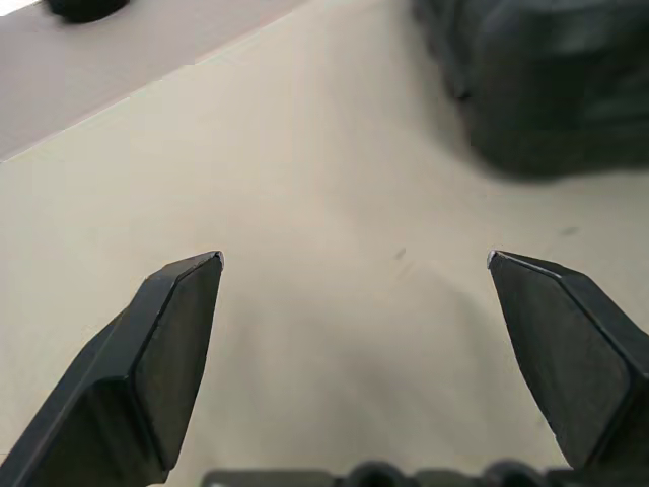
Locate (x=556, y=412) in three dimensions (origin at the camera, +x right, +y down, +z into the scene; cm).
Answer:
(4.4, 3.2, 7.5)

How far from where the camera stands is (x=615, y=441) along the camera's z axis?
0.202ft

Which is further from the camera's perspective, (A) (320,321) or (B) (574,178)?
(B) (574,178)

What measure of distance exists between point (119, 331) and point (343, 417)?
0.07 m

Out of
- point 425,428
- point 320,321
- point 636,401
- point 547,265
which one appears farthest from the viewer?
point 320,321

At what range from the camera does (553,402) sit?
2.97 inches

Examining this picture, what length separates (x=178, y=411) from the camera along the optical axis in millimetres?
73

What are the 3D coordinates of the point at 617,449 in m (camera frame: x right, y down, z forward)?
(0.046, 0.032, 0.062)

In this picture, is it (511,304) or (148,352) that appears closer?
(148,352)

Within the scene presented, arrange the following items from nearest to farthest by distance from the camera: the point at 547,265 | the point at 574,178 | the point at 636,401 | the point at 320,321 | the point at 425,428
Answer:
1. the point at 636,401
2. the point at 547,265
3. the point at 425,428
4. the point at 320,321
5. the point at 574,178

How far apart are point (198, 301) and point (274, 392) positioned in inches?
1.81

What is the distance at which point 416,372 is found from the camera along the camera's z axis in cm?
11.9

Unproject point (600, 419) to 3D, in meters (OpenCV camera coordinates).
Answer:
(0.044, 0.028, 0.063)

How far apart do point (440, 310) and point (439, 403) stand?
0.099 ft

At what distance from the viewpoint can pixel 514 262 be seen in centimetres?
9.2

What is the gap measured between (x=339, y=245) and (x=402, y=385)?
60mm

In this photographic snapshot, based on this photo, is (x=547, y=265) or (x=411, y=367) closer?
(x=547, y=265)

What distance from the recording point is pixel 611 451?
6.2 cm

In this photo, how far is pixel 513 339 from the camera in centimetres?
9.1

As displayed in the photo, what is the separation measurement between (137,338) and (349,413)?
7.4 centimetres

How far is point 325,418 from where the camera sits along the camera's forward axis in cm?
11.6

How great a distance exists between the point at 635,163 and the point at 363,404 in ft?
0.45

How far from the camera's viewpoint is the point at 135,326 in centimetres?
6.5
